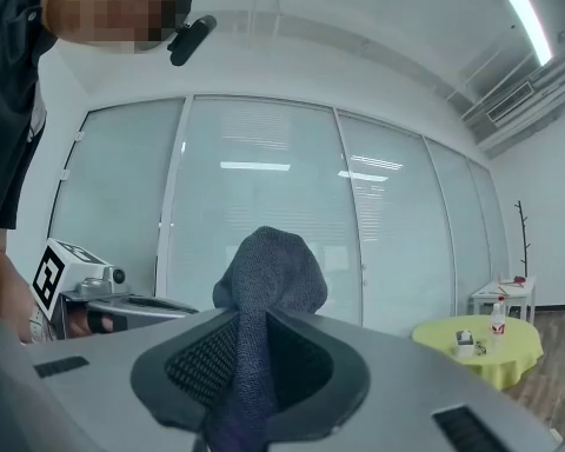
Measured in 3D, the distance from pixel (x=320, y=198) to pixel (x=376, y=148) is 0.679 m.
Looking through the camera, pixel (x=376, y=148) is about 1.243 m away.
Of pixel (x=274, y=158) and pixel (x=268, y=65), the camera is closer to pixel (x=274, y=158).
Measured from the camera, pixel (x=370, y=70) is 1.527 m away.
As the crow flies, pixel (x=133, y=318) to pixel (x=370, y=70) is 2.550 m.
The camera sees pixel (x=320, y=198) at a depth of 1.037 m.
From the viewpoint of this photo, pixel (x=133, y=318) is 0.101 m away.
